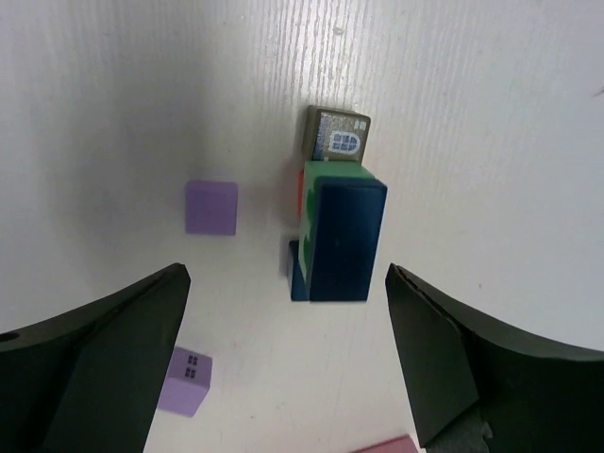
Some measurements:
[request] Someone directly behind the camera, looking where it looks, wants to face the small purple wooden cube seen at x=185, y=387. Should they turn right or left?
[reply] left
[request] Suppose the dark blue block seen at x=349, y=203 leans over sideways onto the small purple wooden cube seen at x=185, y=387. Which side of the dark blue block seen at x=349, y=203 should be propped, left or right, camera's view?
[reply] left
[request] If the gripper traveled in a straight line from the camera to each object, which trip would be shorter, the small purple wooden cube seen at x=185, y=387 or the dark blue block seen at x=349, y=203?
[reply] the dark blue block
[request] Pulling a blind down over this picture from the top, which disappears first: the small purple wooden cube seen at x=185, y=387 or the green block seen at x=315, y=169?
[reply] the green block
